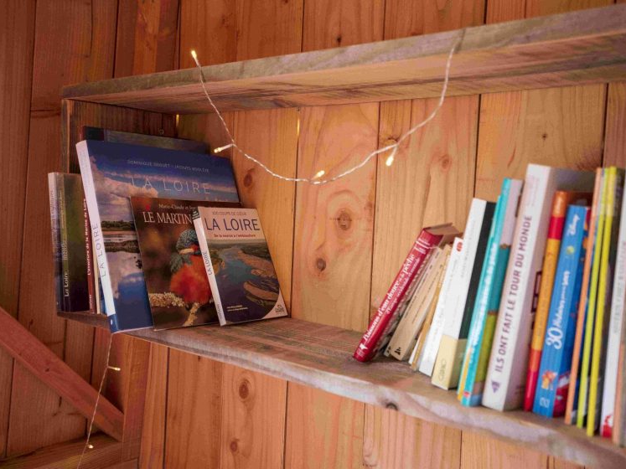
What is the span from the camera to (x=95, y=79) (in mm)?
1279

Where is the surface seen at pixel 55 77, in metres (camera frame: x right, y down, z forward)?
(-0.53, -0.33, 1.22)

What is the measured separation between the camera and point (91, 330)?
132 cm

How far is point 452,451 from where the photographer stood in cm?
93

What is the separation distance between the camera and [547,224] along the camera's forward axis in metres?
0.64

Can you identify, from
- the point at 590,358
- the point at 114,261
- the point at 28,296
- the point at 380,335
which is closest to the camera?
the point at 590,358

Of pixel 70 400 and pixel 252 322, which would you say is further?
pixel 70 400

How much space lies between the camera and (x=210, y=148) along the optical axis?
49.2 inches

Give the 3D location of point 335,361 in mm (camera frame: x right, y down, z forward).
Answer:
(31, 175, 813)

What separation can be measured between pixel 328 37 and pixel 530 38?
535 mm

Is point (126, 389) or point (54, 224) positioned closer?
point (54, 224)

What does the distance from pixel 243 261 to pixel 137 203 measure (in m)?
0.21

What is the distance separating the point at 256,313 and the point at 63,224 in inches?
15.4

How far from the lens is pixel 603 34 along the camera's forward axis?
555 millimetres

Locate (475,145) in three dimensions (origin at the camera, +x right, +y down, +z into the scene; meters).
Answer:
(0.25, -0.14, 0.90)

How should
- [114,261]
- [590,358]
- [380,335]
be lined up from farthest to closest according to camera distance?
[114,261]
[380,335]
[590,358]

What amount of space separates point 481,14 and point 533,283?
46cm

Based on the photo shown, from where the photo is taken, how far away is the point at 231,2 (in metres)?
1.22

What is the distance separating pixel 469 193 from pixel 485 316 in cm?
30

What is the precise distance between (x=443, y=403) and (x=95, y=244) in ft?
2.07

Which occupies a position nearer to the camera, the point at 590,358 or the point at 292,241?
the point at 590,358

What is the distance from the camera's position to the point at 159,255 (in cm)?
101

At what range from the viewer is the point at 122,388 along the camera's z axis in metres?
1.33
